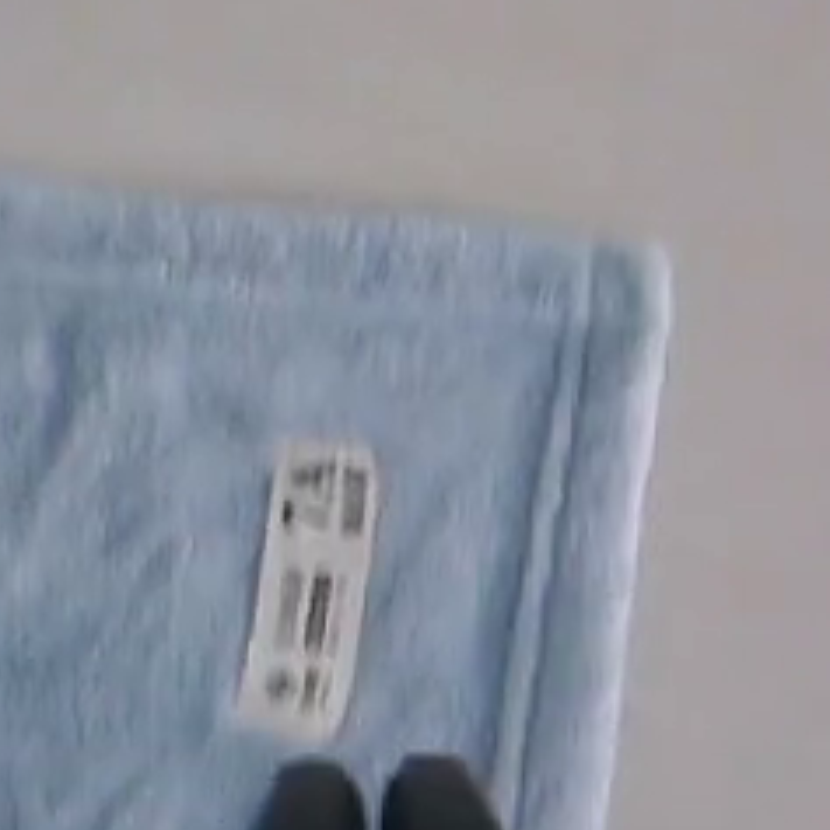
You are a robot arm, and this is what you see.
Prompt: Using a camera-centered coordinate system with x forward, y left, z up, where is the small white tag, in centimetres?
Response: (33.0, 1.7, -5.0)

